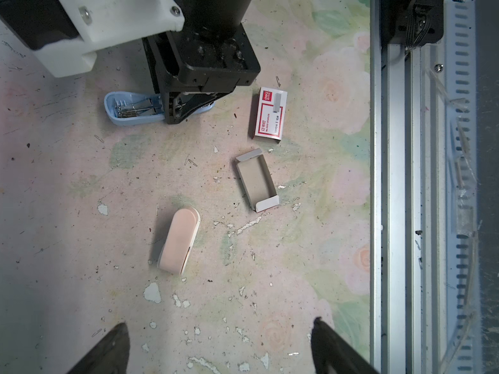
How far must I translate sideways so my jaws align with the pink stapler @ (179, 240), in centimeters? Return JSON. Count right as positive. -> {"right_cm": -4}
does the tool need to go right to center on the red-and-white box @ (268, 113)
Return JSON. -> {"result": true}
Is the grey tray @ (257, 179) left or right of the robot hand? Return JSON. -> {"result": "right"}
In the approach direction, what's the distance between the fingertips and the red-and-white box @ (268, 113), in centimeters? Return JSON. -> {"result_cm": 19}
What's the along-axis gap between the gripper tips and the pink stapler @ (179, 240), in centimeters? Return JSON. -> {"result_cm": 11}
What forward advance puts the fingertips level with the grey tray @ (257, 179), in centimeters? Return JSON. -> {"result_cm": 17}
